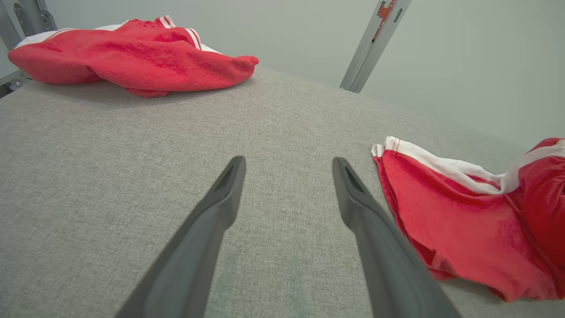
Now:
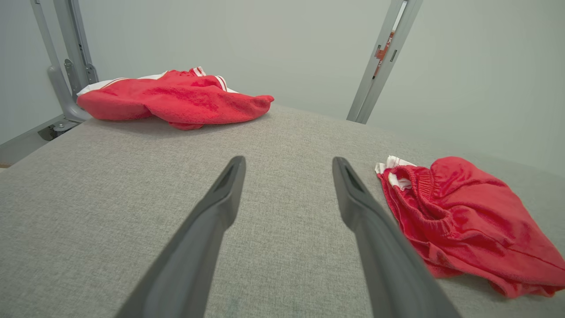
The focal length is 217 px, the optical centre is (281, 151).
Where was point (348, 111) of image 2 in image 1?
[342, 76]
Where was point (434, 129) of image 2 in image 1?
[430, 101]
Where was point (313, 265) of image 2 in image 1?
[297, 271]
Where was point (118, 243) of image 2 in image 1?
[55, 249]
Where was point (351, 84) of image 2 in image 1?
[348, 46]
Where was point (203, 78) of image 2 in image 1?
[170, 31]
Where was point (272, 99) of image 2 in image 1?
[256, 61]
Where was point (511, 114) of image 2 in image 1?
[510, 90]
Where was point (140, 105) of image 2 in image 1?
[83, 66]
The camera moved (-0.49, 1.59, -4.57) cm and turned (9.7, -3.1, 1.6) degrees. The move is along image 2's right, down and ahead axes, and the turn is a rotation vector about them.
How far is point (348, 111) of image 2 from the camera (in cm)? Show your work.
In image 1: (342, 76)
Lens distortion: small
Without the rotation = (342, 76) rotated by (-9.7, 3.1, -1.6) degrees = (350, 113)
Shift in x = 350 - 348 = 2 px, too small to triangulate
Depth ≈ 76.6 cm
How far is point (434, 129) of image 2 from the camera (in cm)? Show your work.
In image 1: (430, 101)
Lens distortion: small
Without the rotation = (430, 101) rotated by (-9.7, 3.1, -1.6) degrees = (443, 133)
Shift in x = 443 - 434 = 9 px, too small to triangulate
Depth ≈ 76.0 cm
